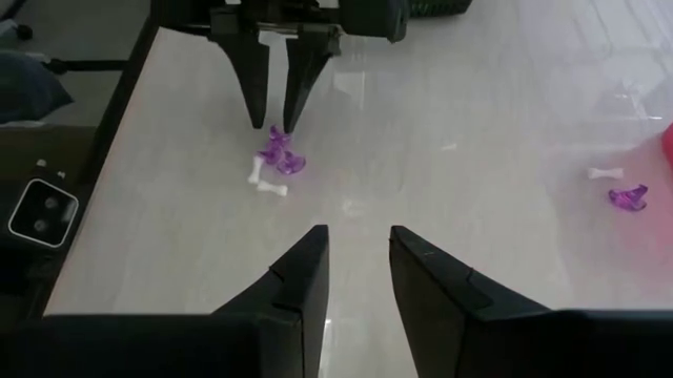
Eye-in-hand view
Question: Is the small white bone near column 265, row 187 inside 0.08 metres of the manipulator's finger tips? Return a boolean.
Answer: false

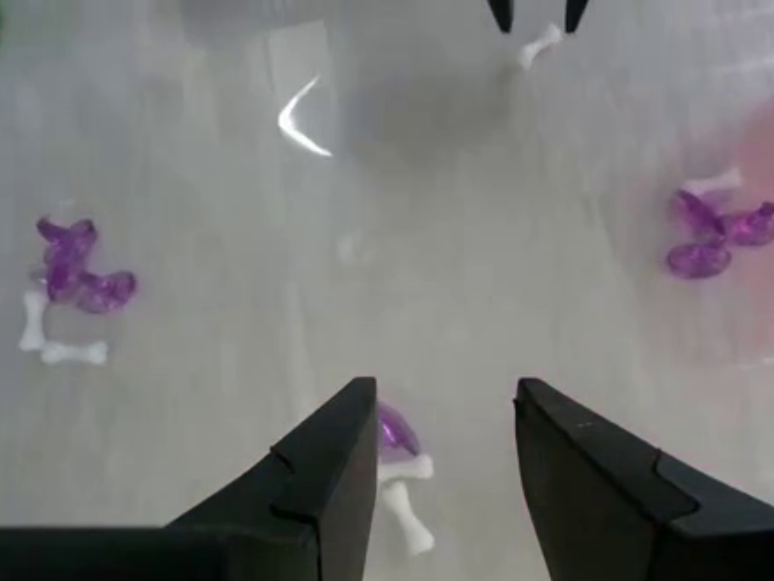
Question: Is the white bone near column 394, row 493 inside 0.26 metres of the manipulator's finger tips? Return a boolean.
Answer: true

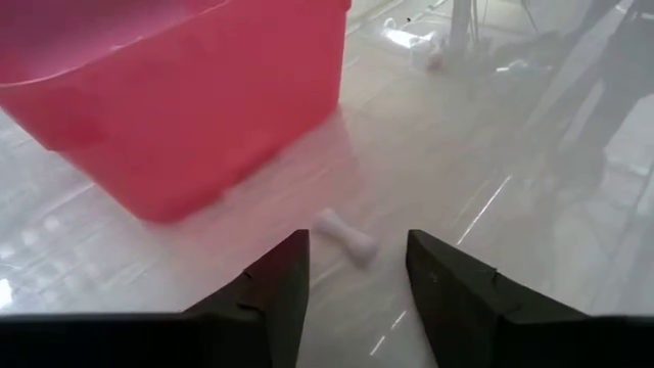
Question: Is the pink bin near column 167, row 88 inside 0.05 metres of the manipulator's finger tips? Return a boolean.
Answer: false

